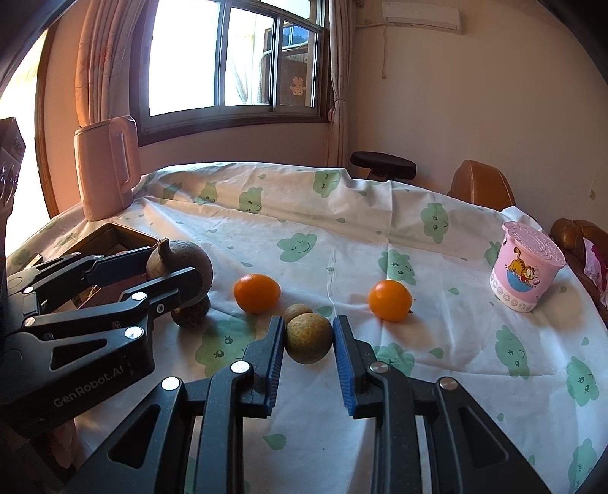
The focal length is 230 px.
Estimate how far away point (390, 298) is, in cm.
18.4
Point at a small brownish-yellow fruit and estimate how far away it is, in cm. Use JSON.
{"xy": [308, 337], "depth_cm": 10.7}
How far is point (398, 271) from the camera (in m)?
0.25
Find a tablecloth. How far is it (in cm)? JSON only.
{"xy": [380, 236], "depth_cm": 31.1}
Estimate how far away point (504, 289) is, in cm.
20.9
